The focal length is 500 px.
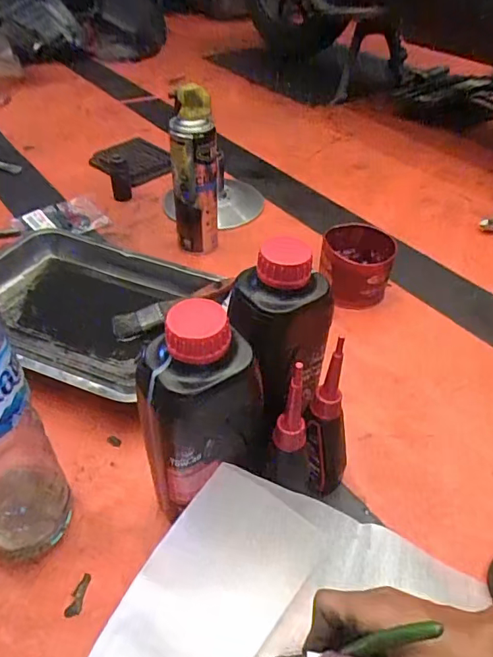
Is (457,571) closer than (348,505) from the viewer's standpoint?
Yes

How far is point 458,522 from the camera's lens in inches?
19.02

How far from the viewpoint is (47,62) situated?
151.9 cm

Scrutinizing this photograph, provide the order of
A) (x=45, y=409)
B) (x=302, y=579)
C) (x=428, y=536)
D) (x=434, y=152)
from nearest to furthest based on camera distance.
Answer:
1. (x=302, y=579)
2. (x=428, y=536)
3. (x=45, y=409)
4. (x=434, y=152)

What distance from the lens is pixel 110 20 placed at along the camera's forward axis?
1.697 meters

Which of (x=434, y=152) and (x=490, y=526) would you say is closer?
(x=490, y=526)

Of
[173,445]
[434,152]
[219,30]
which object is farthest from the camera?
[219,30]

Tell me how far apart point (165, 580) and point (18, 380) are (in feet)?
0.675

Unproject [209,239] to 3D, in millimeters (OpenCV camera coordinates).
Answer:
(-59, -141, 792)

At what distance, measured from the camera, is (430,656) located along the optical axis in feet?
0.999

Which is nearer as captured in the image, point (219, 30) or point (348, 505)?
point (348, 505)

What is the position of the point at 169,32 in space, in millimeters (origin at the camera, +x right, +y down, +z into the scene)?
(-314, -1210, 2045)

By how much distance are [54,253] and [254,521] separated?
21.50 inches

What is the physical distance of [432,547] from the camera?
0.460 metres

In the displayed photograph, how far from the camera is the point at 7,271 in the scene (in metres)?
0.748

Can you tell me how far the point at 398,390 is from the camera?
0.603 m

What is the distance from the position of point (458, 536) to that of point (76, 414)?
1.384 ft

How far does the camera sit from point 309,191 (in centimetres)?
103.1

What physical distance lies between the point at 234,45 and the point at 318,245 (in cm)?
148.2

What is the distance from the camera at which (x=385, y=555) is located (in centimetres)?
44.3

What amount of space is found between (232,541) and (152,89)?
1614mm

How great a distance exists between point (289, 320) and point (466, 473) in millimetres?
282

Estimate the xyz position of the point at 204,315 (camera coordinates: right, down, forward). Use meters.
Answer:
(-0.028, -0.009, 0.340)
